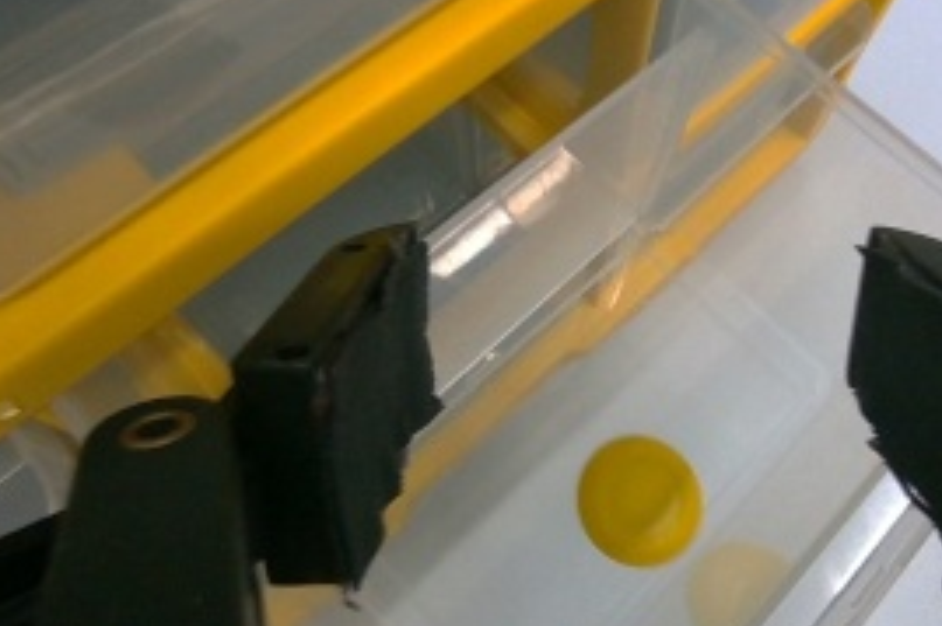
<question>What does the small yellow disc located at (639,505) measure across?</question>
<answer>A gripper closing on the small yellow disc located at (639,505) needs an opening of about 27 mm.</answer>
<question>Give me the range from the camera to the small yellow disc located at (639,505).</question>
<answer>The camera's distance to the small yellow disc located at (639,505) comes out to 168 mm.</answer>
